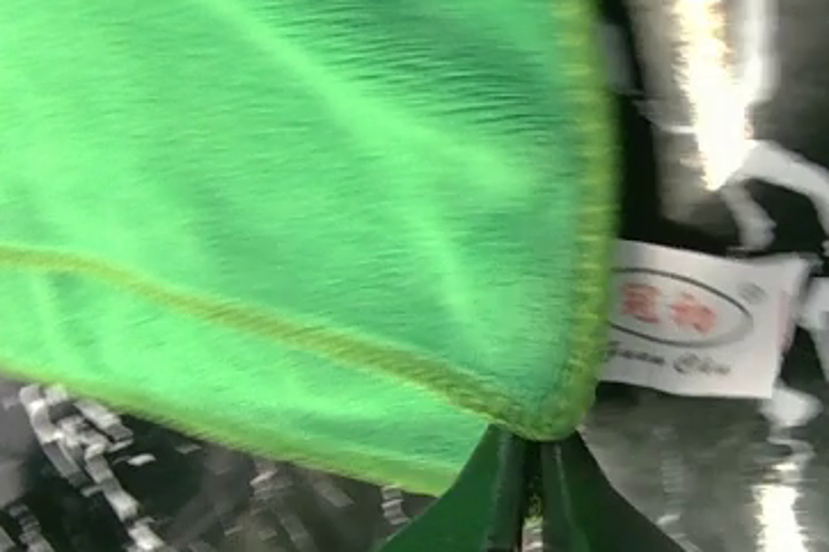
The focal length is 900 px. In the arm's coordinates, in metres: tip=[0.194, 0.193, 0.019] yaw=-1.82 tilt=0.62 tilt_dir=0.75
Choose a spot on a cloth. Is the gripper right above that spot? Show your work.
Cloth: at (204, 120)
Going straight down, the gripper lands at: (537, 435)
Offset right in the picture ≈ -0.072 m
Offset up in the picture ≈ 0.041 m
Picture right, in the arm's axes = (cos(yaw), sin(yaw)) = (cos(-1.82), sin(-1.82)) = (-0.247, -0.969)
Picture up, in the arm's axes = (-sin(yaw), cos(yaw)) = (0.969, -0.247)
Move = offset right * picture right + offset up * picture up = -0.072 * (-0.247, -0.969) + 0.041 * (0.969, -0.247) = (0.058, 0.060) m
Target = tip + move = (0.194, 0.193) + (0.058, 0.060) = (0.252, 0.253) m
Distance to move = sqrt(0.058^2 + 0.060^2) = 0.083 m
Lined up (within 0.02 m)? 0.083 >= 0.02, so no
